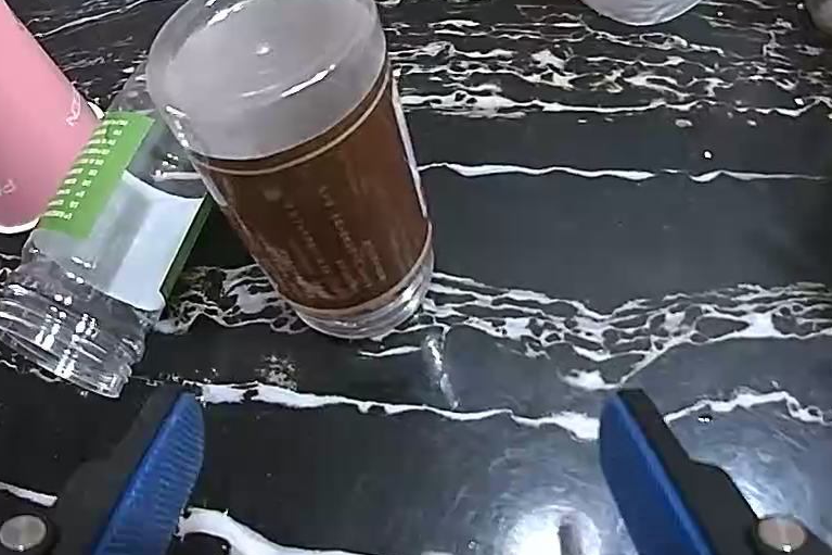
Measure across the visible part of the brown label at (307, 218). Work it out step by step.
Physical size ≈ 5.2 cm
Opposite edges: (249, 248), (412, 165)
Size in the image = √((412 − 249)² + (248 − 165)²) = 183 px
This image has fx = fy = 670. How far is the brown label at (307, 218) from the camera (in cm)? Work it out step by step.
Distance = focal length × physical size ÷ size in the image = 670 × 5.2 ÷ 183 = 19.0 cm
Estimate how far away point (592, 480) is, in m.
0.196
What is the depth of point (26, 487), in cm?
22.2
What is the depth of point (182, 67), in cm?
15.4
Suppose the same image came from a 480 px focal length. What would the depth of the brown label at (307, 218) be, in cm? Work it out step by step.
Distance = focal length × physical size ÷ size in the image = 480 × 5.2 ÷ 183 = 13.6 cm
